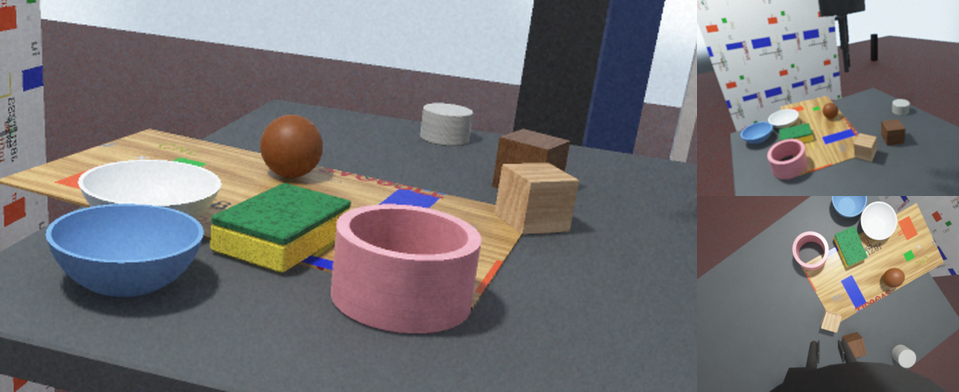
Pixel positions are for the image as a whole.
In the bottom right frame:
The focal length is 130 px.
Looking through the camera, the ball at (893, 277) is about 338 millimeters away.
The range from the camera to pixel (781, 361) is 383 millimeters.
The z-distance from the camera to the cylinder at (904, 356) is 373 millimeters.
